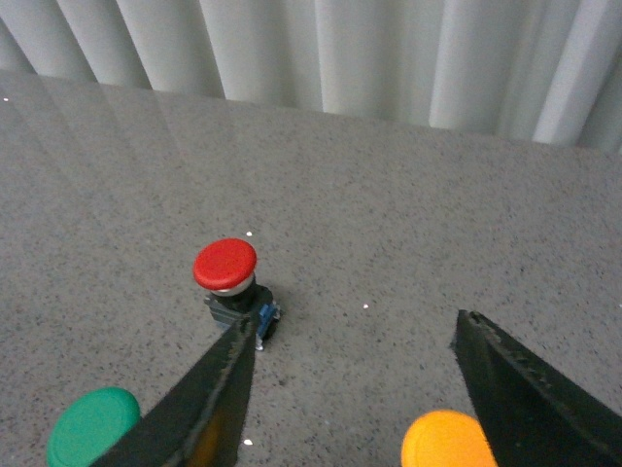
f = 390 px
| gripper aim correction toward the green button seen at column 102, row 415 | 8.8cm left, 6.3cm down |
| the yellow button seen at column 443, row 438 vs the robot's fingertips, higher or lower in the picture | lower |
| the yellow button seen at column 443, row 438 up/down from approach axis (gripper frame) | 6.9cm down |
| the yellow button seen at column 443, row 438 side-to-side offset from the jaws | 4.2cm right |
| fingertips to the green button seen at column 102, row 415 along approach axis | 1.7cm |
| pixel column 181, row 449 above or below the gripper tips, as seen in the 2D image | below |
